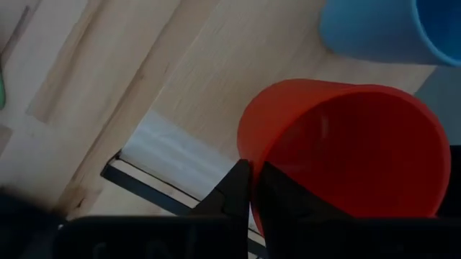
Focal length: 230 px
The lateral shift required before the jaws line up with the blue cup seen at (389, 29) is 0.071 metres right.
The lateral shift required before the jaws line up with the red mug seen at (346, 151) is 0.063 metres right.
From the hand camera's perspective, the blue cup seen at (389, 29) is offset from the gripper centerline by 0.064 metres up.
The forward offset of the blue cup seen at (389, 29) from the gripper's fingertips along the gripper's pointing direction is 0.034 metres.
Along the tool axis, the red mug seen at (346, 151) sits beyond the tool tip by 0.039 metres.
